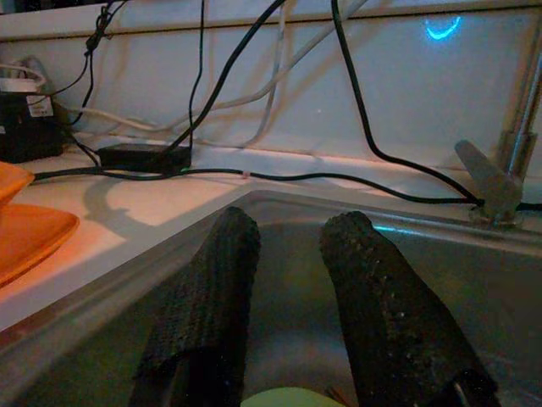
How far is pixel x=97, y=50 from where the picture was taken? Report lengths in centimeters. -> 54.1 centimeters.
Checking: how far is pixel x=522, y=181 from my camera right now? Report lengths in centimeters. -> 31.4 centimeters.
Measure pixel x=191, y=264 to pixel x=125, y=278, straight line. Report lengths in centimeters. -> 19.1 centimeters.
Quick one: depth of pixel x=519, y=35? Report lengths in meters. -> 0.312 meters.
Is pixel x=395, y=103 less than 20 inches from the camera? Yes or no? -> Yes.
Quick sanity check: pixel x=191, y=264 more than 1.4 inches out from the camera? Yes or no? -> Yes.
